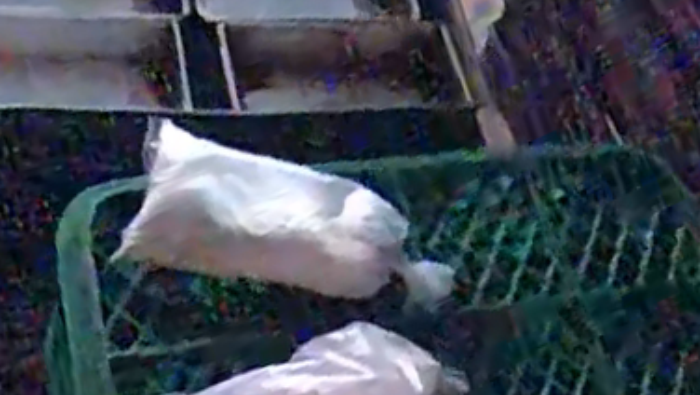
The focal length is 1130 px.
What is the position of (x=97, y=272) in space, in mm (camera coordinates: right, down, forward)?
(-138, 41, 614)

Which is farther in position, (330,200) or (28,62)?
(28,62)

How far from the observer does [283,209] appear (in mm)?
608

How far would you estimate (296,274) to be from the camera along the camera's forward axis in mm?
618

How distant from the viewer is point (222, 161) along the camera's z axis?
623 mm

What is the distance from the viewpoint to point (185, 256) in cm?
61.1

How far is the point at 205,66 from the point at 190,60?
0.014m

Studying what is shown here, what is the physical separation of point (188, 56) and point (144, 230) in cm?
37.9

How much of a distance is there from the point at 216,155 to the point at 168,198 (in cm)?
3.7

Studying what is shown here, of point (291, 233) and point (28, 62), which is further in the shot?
point (28, 62)

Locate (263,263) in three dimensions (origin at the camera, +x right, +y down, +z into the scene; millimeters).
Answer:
(-47, 36, 614)

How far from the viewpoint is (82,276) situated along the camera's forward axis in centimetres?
61.8

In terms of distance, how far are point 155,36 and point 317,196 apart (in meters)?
0.381

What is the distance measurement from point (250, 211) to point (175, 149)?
0.198 ft

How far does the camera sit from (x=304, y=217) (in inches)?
23.91

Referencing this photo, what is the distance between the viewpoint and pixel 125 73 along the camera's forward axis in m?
0.964

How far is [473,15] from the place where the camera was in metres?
1.348

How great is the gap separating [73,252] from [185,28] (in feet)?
1.181

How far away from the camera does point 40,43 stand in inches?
36.76

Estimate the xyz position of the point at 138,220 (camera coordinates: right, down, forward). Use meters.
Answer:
(-0.116, 0.013, 0.615)
